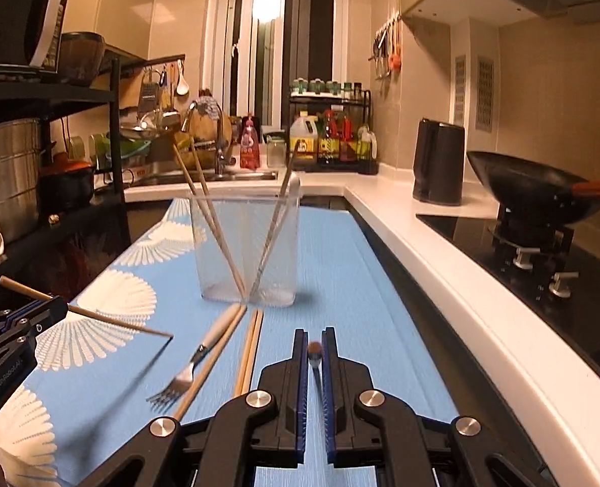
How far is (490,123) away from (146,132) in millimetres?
1471

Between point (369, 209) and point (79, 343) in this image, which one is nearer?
point (79, 343)

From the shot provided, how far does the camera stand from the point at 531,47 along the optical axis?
2.190 ft

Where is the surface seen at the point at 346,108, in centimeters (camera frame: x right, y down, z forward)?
(22.5, -68.1, 144.8)

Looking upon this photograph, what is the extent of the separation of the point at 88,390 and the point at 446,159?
0.928 meters

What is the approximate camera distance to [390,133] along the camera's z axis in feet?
3.924

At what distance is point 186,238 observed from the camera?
2.199 feet

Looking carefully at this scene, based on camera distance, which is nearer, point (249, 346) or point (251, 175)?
point (249, 346)

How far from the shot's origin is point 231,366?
12.02 inches

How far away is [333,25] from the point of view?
1407mm

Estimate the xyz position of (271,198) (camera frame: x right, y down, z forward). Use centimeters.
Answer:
(-3.5, -5.6, 37.9)

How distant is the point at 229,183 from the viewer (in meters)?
1.081

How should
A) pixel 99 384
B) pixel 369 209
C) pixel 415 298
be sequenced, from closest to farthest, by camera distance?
pixel 99 384, pixel 415 298, pixel 369 209

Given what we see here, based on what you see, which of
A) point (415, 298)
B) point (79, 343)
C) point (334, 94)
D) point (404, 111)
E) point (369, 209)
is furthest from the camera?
point (334, 94)

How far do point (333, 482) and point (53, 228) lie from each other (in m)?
0.851

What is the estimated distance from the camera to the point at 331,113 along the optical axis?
1.399 meters

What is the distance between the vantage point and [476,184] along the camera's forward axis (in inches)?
40.78

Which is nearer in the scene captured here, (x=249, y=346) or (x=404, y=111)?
(x=249, y=346)

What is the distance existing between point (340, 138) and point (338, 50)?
0.558m

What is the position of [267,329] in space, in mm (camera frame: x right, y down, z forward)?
(-41, 107, 375)

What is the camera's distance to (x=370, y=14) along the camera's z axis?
4.334 feet

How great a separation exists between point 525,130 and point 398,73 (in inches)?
20.94

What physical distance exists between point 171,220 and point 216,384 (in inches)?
23.91
